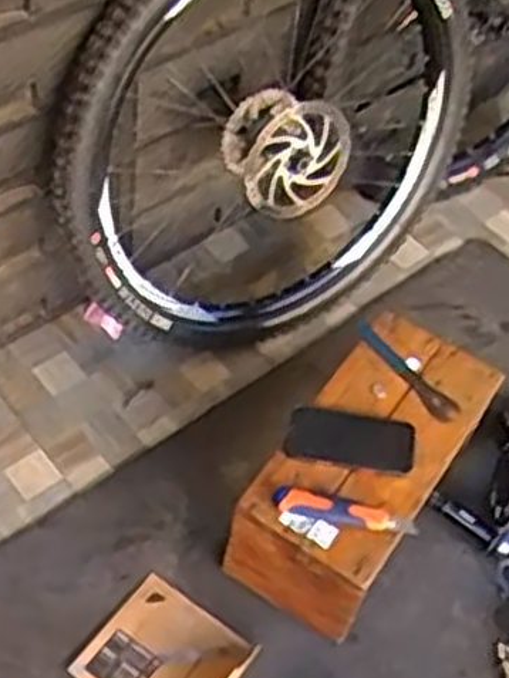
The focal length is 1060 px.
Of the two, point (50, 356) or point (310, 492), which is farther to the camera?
point (50, 356)

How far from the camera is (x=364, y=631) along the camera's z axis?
5.120 ft

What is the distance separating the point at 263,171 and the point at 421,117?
0.328m

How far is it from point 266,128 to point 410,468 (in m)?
0.552

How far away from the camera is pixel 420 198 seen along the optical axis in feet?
5.956

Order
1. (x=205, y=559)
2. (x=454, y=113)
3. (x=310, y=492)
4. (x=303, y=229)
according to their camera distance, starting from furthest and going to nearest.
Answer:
1. (x=303, y=229)
2. (x=454, y=113)
3. (x=205, y=559)
4. (x=310, y=492)

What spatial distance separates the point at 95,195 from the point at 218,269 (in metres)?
0.540

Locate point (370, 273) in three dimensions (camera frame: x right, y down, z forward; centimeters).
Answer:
(20.3, -11.4, 189.8)

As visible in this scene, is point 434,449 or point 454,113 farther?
point 454,113

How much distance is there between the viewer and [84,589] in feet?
5.023

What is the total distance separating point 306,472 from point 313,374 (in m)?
0.341

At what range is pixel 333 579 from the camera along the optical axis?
136.7cm

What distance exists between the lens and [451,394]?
1538 mm

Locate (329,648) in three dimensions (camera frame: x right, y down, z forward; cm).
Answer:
(10.7, 44.9, 152.5)

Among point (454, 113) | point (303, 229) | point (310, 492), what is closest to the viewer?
point (310, 492)

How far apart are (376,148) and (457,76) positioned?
20.5 centimetres

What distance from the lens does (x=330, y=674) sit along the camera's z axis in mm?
1499

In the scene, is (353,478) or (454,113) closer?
(353,478)

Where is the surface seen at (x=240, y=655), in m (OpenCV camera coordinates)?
(-0.019, 0.454, 1.498)

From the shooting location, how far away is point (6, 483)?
162.4cm

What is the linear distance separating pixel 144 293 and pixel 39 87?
36.0 centimetres

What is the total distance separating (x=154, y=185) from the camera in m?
1.690

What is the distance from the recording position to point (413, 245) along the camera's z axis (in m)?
2.041
